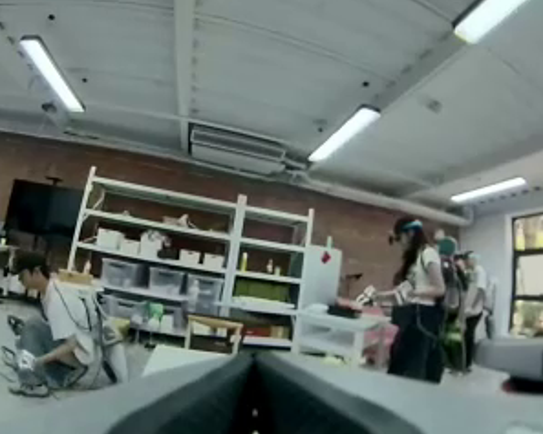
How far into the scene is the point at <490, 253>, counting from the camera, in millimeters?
4451 millimeters
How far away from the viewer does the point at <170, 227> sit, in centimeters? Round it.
318 centimeters
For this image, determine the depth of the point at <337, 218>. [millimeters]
4461 millimeters
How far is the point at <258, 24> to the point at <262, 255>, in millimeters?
2712 millimeters
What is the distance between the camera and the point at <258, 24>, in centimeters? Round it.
190 centimeters
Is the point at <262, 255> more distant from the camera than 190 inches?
nope
